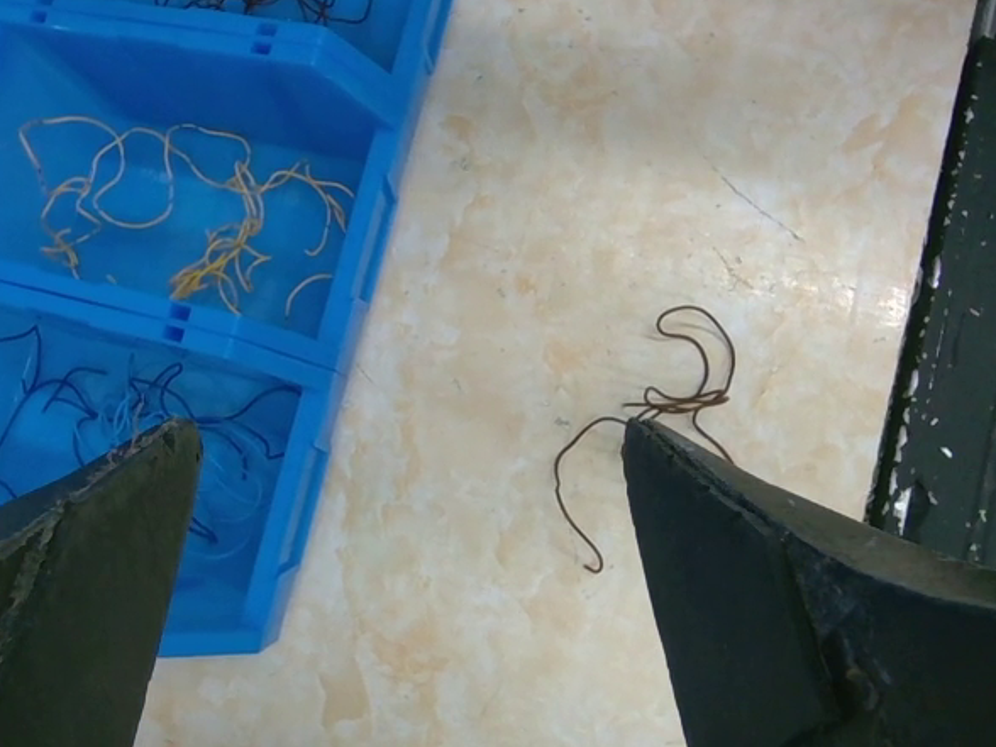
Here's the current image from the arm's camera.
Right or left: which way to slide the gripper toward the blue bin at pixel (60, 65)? Pretty sure it's left.
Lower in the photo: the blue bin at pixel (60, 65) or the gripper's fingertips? In the photo, the gripper's fingertips appear lower than the blue bin at pixel (60, 65).
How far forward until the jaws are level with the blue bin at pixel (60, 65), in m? Looks like 0.33 m.
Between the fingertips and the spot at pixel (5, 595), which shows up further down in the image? The spot at pixel (5, 595) is further down in the image.
